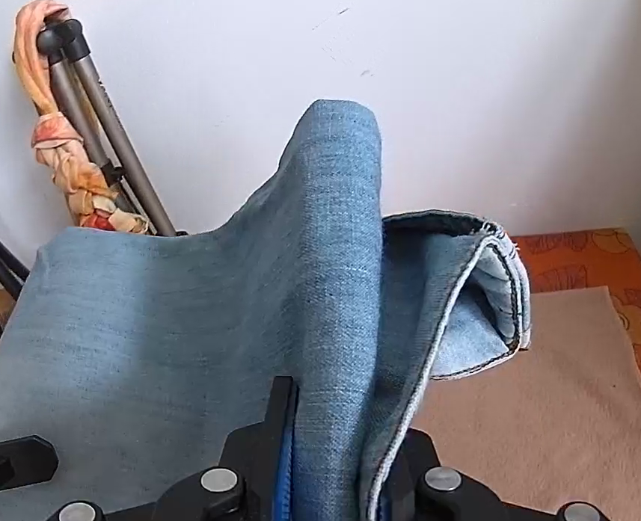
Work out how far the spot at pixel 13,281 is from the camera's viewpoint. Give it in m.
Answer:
0.429 metres
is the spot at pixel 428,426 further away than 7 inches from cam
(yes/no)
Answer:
yes
